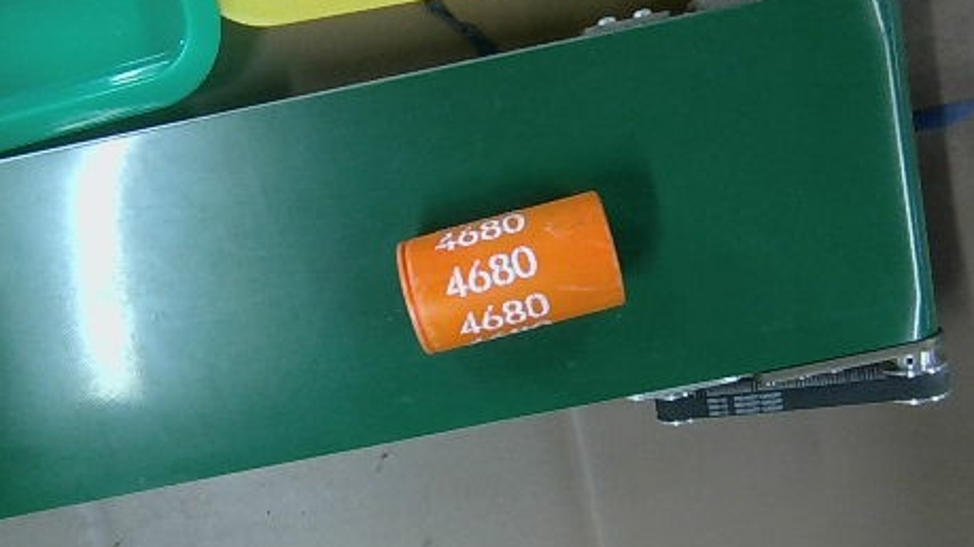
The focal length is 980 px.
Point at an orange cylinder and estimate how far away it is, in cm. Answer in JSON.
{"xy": [495, 276], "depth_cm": 36.0}
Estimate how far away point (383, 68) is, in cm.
45.5
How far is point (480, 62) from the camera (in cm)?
38.5
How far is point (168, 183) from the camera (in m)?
0.393
